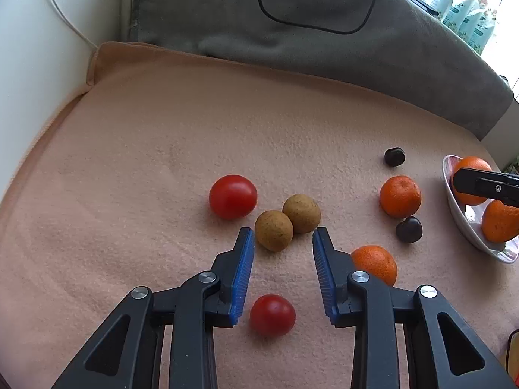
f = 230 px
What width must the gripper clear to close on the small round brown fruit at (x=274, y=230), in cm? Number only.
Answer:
2.6
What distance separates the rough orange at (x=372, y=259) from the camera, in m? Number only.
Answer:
0.129
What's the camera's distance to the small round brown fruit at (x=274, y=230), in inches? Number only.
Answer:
5.6
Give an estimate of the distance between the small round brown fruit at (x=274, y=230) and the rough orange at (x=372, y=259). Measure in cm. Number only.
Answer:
6.5
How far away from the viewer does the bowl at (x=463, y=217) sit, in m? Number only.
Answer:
0.180
